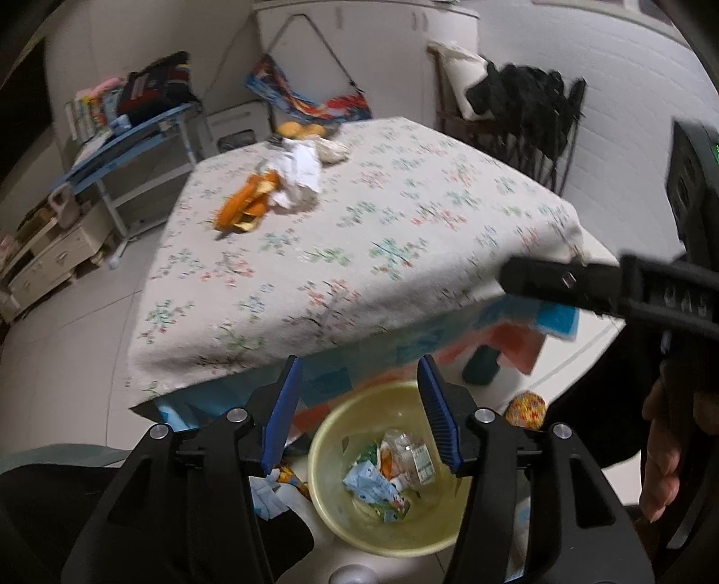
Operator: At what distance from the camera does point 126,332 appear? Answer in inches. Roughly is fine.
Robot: Estimated at 29 in.
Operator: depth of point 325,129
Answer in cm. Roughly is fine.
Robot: 47 cm from the camera.
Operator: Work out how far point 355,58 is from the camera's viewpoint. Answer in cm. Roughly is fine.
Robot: I'd estimate 97 cm.
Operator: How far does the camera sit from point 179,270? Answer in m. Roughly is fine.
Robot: Somewhere near 0.23 m.
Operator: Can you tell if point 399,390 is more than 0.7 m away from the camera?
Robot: no
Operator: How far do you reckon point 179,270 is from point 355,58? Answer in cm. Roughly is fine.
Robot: Approximately 132 cm.
